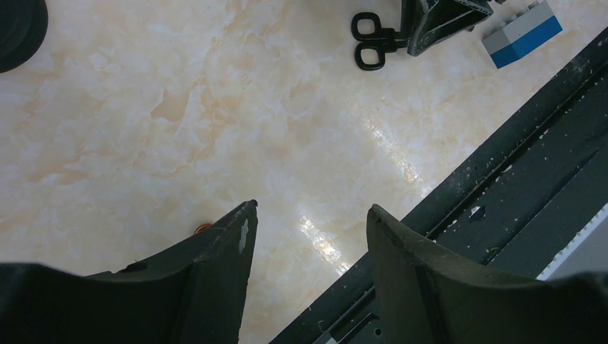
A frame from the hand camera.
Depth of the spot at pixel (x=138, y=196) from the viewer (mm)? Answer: 297
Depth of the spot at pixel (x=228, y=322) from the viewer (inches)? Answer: 4.0
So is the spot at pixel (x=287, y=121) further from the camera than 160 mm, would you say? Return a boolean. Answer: true
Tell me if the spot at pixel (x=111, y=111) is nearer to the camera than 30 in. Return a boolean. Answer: true
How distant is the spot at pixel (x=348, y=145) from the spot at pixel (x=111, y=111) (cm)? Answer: 23.6
